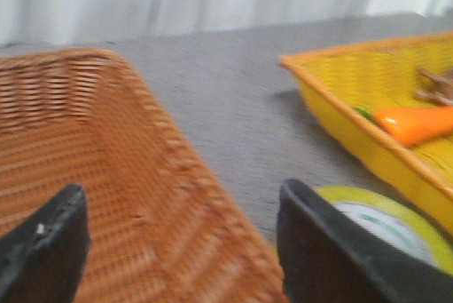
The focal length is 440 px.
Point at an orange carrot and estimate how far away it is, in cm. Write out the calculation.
Pixel: (413, 125)
Edges: (419, 107), (419, 142)
Span in pixels = 142 - 107 = 35 px
True span: about 3.6 cm
Distance = focal length * true span / span in pixels = 440 * 3.6 / 35 = 45.3 cm
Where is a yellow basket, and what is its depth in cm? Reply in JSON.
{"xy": [371, 76], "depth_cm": 49.3}
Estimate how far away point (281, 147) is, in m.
0.43
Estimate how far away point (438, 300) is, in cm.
6.1
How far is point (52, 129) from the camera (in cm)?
39.2
